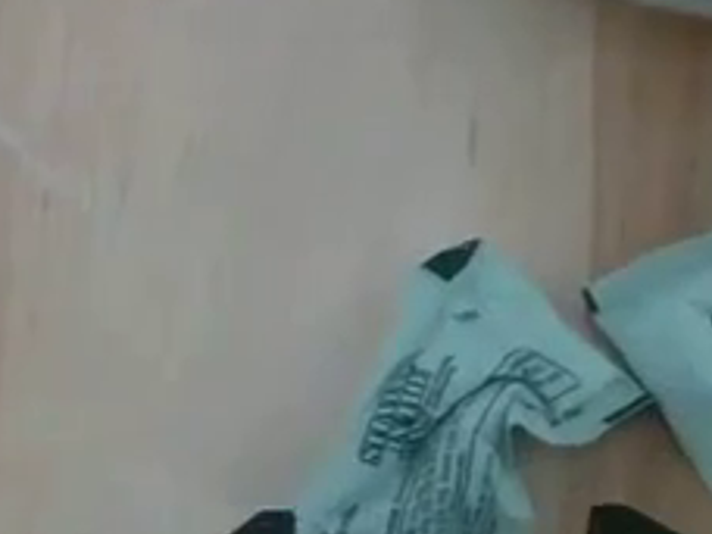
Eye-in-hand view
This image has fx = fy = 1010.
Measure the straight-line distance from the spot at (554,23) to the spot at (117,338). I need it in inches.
2.6
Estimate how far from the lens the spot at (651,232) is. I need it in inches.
4.8
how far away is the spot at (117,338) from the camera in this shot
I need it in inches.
4.9
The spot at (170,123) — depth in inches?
5.2
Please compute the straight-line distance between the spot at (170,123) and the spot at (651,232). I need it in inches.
2.4
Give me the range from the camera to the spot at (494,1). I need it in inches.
5.2
